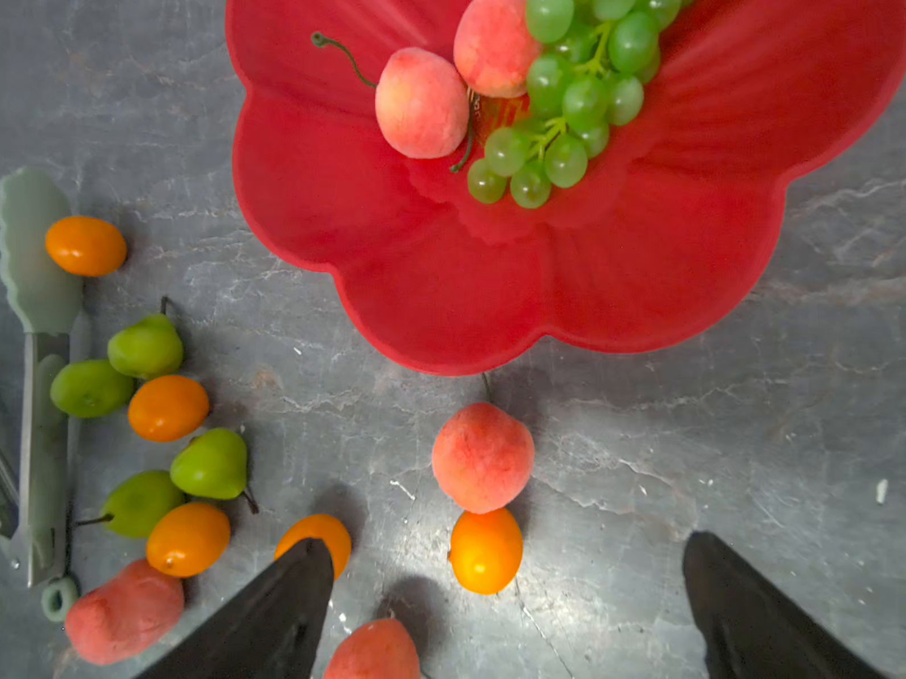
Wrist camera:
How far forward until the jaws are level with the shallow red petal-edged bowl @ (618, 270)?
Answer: Approx. 89 millimeters
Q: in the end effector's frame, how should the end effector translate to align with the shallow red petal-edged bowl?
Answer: 44 millimeters to the right; 42 millimeters up
